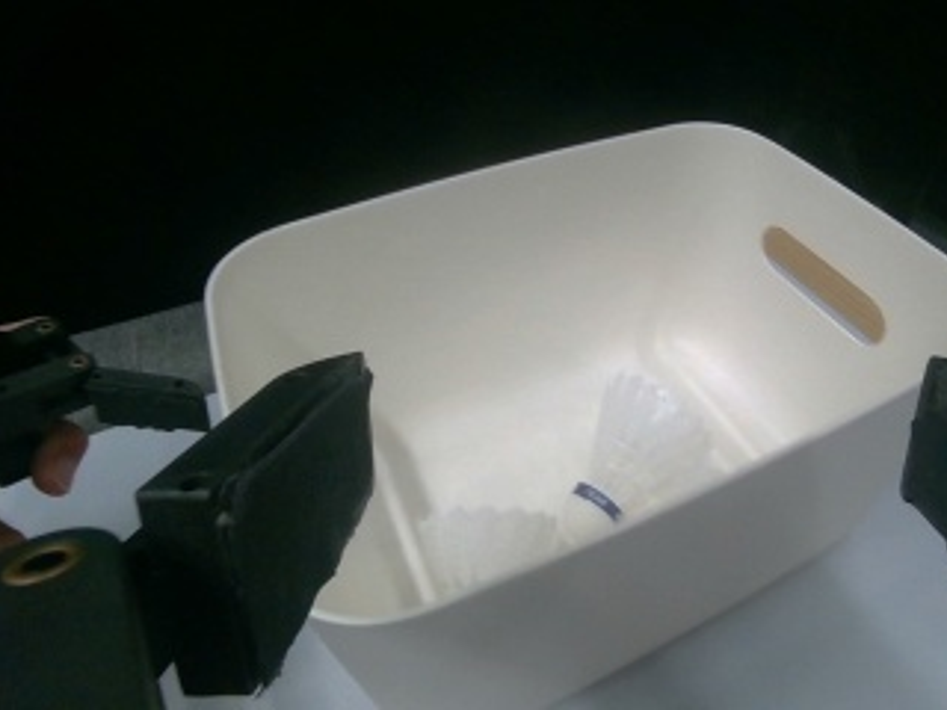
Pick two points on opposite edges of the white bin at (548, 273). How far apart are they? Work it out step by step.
Actual size ≈ 21.8 cm
Opposite edges: (526, 160), (715, 613)
Apparent size = √((715 - 526)² + (613 - 160)²) = 491 px
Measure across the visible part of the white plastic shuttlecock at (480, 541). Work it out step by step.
Actual size ≈ 6.5 cm
Opposite edges: (426, 560), (552, 517)
Apparent size = √((552 - 426)² + (560 - 517)²) = 133 px
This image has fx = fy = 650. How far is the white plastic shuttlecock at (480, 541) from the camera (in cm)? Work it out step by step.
Depth = focal length × actual size / apparent size = 650 × 6.5 / 133 = 31.8 cm
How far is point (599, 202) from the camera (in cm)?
33.2
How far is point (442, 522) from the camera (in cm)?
32.8
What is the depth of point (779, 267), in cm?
33.8
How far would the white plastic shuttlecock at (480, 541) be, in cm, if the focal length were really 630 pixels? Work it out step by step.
Depth = focal length × actual size / apparent size = 630 × 6.5 / 133 = 30.8 cm
